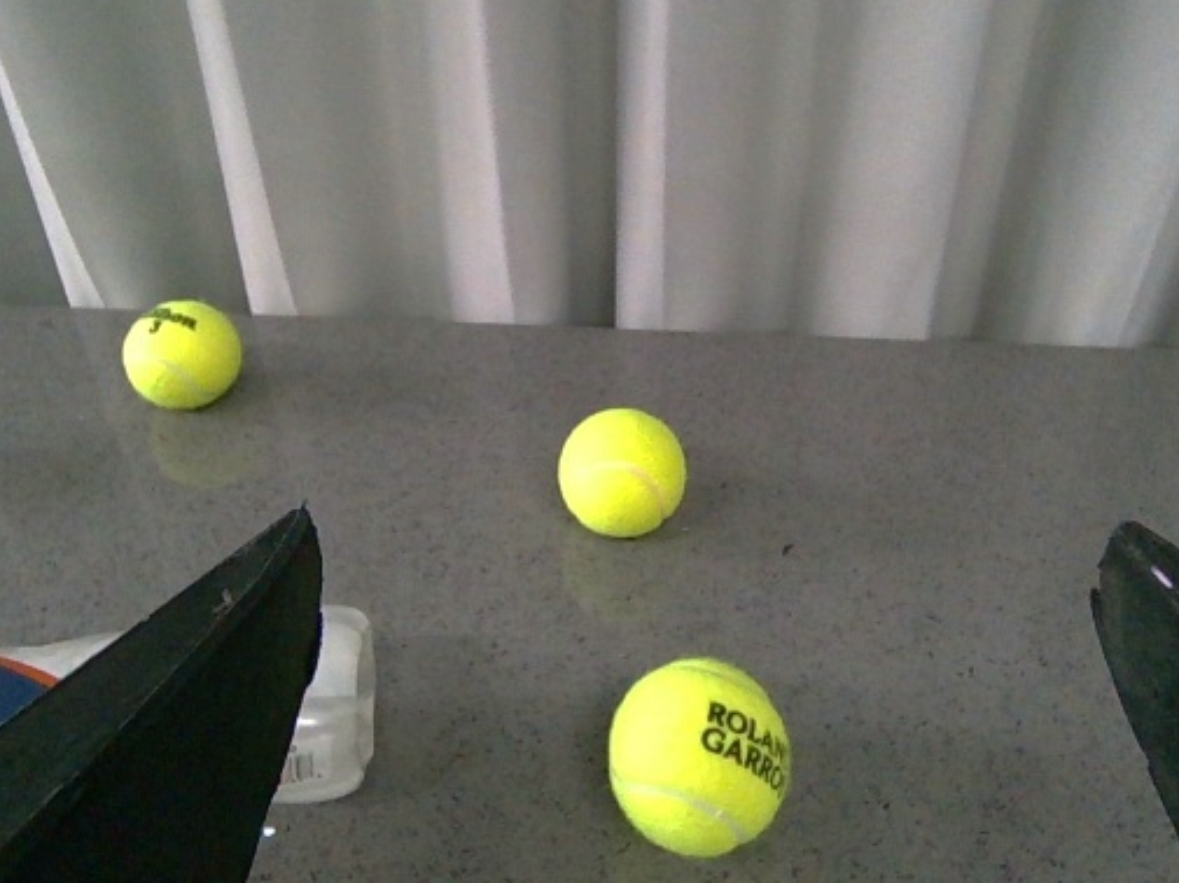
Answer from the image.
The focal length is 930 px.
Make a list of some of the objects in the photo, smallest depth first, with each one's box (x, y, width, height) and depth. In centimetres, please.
1. yellow tennis ball: [609, 659, 182, 198], 31.6 cm
2. yellow tennis ball: [558, 409, 128, 128], 47.3 cm
3. yellow tennis ball: [124, 301, 119, 108], 57.5 cm

